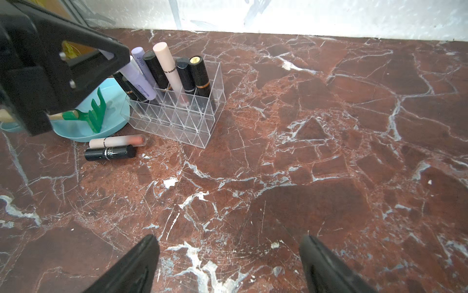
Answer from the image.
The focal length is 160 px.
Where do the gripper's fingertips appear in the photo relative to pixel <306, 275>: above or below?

Above

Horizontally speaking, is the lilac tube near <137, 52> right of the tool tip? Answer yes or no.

No

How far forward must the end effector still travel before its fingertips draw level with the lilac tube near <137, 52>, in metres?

0.194

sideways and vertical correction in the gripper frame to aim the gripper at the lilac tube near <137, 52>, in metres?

0.128 left, 0.096 up

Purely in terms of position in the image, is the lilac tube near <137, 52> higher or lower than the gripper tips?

Higher

